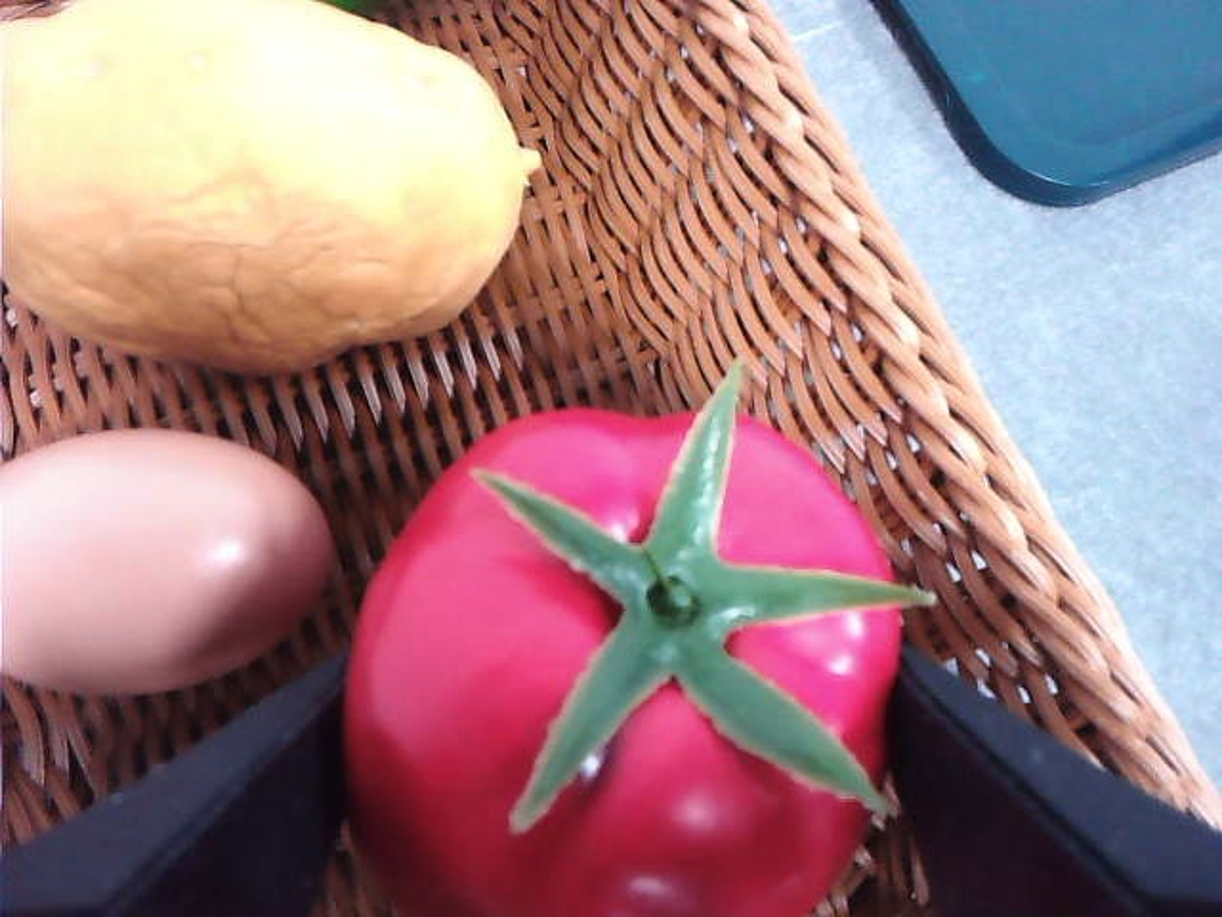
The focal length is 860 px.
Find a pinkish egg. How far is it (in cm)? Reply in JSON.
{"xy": [155, 554], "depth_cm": 13.7}
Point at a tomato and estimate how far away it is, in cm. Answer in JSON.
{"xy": [631, 669], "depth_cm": 9.2}
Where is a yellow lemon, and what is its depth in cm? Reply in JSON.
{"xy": [251, 172], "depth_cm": 13.5}
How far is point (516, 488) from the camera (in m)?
0.104
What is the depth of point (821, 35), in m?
0.232
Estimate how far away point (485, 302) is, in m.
0.193
